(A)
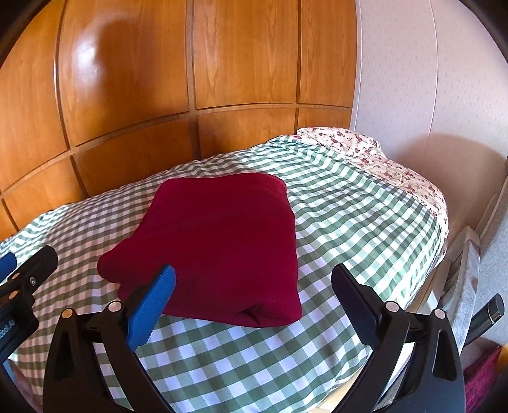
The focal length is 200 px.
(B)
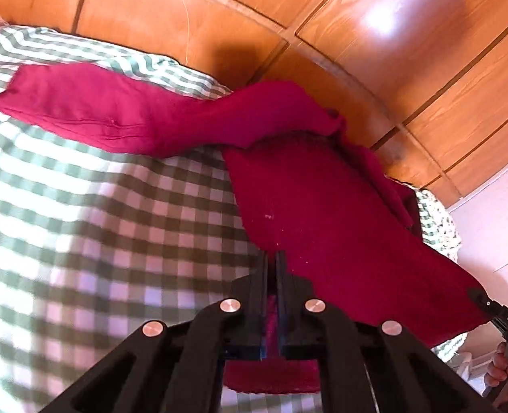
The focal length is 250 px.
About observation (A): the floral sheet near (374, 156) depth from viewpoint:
63.5 cm
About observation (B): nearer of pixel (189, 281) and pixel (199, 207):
pixel (189, 281)
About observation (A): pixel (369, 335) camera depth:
6.2 cm
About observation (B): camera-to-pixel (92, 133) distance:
20.5 cm
